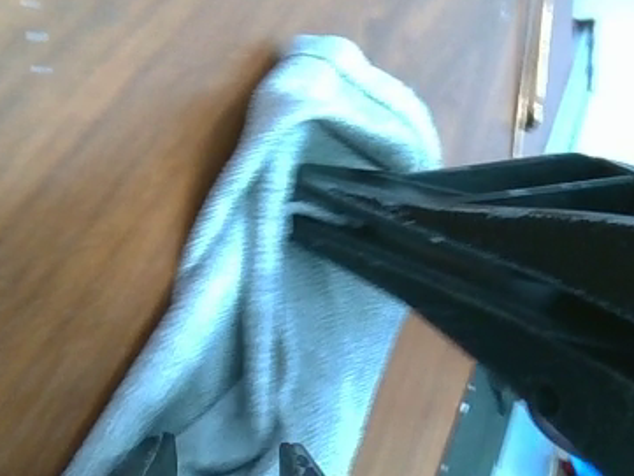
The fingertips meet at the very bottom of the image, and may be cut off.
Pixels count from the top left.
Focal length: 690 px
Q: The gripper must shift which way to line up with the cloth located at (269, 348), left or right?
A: Right
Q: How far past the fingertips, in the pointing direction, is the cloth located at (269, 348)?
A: 3.4 centimeters
